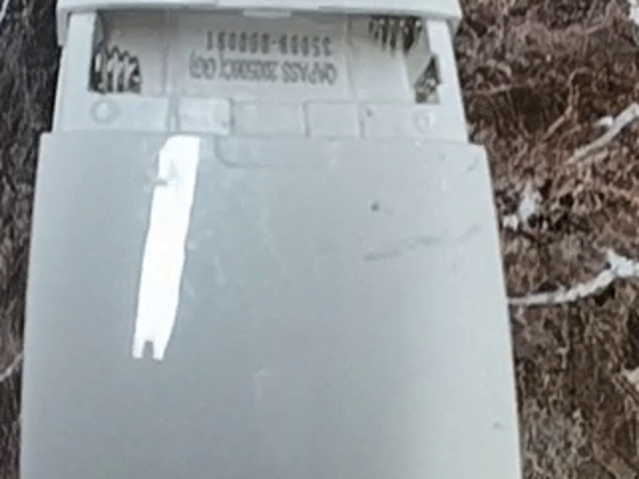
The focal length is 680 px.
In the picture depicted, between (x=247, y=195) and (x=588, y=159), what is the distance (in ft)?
0.679

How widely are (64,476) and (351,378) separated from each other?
0.102ft

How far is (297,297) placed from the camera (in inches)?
2.85

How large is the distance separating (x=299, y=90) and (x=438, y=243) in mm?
26

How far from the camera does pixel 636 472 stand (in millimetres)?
205

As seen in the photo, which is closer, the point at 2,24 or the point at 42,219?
the point at 42,219

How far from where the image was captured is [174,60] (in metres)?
0.082

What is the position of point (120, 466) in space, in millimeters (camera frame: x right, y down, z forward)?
(-19, 23, 64)

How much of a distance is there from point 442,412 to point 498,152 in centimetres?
20.9

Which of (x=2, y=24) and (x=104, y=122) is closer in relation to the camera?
(x=104, y=122)

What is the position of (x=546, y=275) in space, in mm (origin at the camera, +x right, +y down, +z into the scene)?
(83, 14, 242)

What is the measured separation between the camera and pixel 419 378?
73mm

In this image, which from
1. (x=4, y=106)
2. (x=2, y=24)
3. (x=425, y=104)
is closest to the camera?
(x=425, y=104)

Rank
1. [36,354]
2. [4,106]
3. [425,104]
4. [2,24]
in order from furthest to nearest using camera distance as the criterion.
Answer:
[2,24]
[4,106]
[425,104]
[36,354]

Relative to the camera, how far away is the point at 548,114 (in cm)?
26.1

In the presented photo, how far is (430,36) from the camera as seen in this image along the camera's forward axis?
87mm

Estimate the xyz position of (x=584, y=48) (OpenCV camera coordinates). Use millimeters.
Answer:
(111, -76, 262)

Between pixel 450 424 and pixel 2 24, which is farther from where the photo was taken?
pixel 2 24

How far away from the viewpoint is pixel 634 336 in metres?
0.221

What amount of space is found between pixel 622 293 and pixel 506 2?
13.9cm

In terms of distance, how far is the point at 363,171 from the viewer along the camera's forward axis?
3.08 inches

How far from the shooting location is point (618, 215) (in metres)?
0.236
